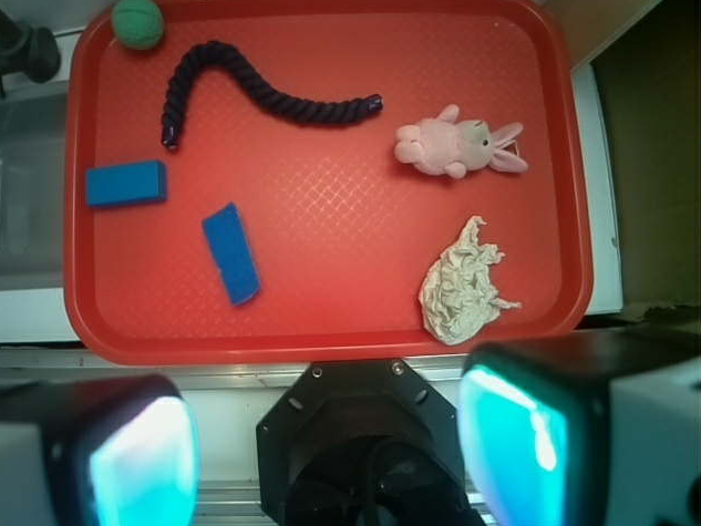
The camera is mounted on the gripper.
Query: Camera distance of the surface at (181,58) (inches)?
Result: 11 inches
Query: What is the Euclidean distance between the surface at (436,279) and the surface at (463,157) (inches)?
Result: 4 inches
Query: The pink plush toy — depth (inches)?
Result: 10 inches
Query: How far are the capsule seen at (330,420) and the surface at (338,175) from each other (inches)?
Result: not in view
